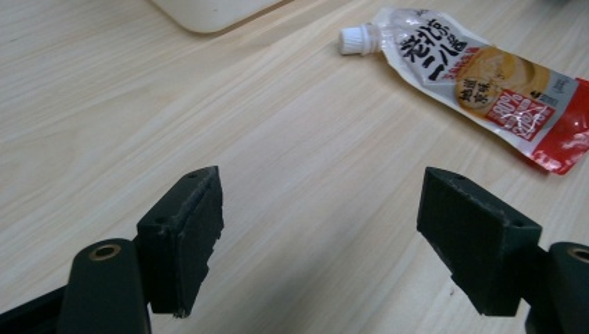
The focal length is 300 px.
The depth of the surface at 525,138 is 18.3 cm.
The real-world distance between the surface at 559,59 and the pouch at 485,86 is approximately 11.5 cm.
Looking through the camera, the pouch at 485,86 is about 19.2 cm away.
Seen from the camera, of the surface at 438,311 and the surface at 510,195 the further one is the surface at 510,195.
Seen from the camera, the surface at 193,127 lies at a depth of 17.6 cm.
As far as I can tell, the surface at 553,203 is 17.5 cm from the camera.
Of the surface at 75,48 and the surface at 559,59, the one in front from the camera's view is the surface at 75,48.
